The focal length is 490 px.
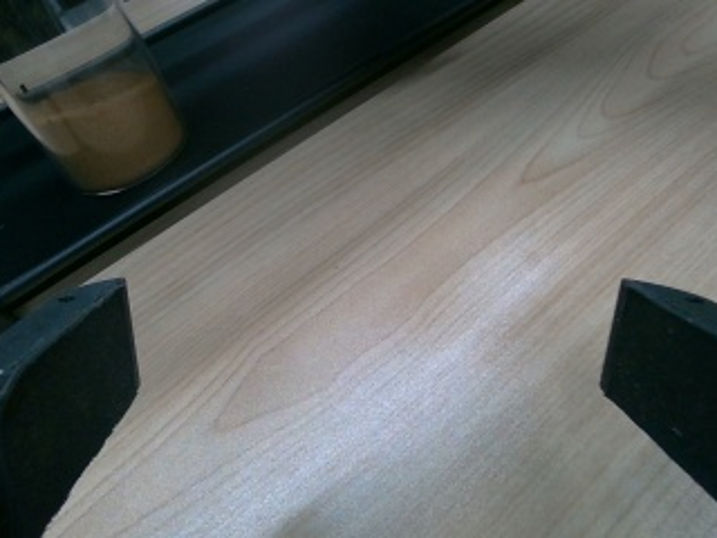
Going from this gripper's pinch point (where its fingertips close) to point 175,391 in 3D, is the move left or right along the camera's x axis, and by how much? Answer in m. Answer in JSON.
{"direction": "left", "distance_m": 0.049}

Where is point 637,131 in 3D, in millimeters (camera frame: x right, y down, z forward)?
(89, -44, 164)

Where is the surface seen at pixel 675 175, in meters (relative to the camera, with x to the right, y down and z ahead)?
(0.090, -0.027, 0.147)

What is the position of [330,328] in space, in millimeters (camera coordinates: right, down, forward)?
(-8, 16, 130)

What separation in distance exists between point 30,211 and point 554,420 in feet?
0.614

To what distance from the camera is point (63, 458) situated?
0.064 metres

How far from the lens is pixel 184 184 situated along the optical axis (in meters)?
0.166

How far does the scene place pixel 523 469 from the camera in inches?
3.89

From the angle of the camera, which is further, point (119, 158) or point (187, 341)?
point (119, 158)

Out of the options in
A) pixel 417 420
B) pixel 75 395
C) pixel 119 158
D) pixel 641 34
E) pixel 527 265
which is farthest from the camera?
pixel 641 34

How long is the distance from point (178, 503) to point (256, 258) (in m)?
0.074

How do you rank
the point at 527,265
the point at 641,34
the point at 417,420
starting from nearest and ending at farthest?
the point at 417,420 < the point at 527,265 < the point at 641,34

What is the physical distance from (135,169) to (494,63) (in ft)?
0.498

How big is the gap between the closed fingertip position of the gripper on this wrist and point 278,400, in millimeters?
33

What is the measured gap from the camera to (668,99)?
0.565ft

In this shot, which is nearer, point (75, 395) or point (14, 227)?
point (75, 395)

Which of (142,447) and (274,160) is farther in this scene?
(274,160)

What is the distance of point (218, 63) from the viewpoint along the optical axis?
9.17 inches

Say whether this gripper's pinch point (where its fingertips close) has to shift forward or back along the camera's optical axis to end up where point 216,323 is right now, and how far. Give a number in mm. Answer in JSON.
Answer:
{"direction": "forward", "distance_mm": 24}

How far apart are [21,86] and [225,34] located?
0.446 ft

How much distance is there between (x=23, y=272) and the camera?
0.147 metres

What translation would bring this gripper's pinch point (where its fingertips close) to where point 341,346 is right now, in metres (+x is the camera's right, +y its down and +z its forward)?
(-0.005, 0.013, 0.012)

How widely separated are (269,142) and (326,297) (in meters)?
0.086

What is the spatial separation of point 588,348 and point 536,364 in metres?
0.012

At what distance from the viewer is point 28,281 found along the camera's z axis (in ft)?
0.474

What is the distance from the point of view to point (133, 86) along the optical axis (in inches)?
6.30

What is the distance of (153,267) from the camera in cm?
15.9
